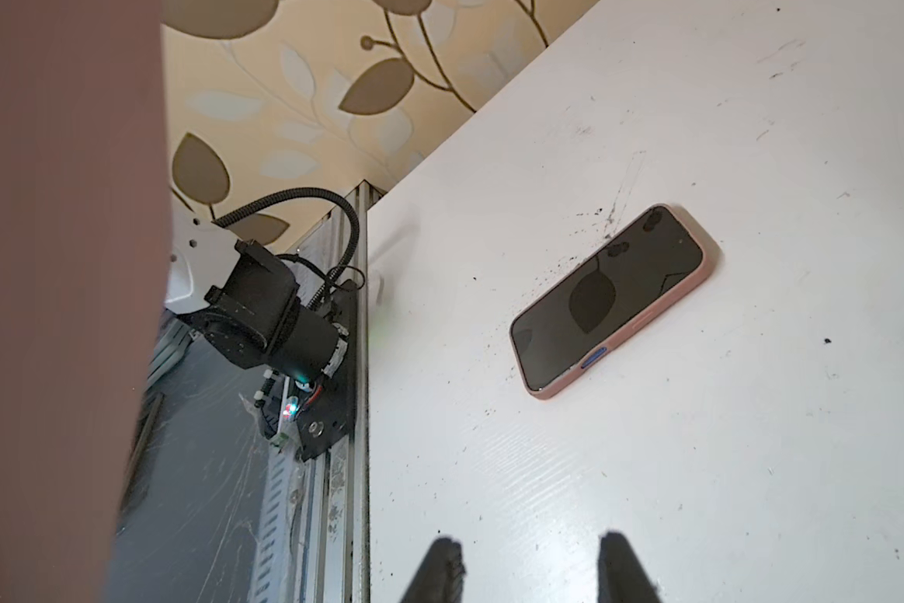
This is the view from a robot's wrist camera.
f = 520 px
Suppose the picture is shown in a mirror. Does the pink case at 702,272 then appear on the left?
yes

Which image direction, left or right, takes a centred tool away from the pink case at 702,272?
left

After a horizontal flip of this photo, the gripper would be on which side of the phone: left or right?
right

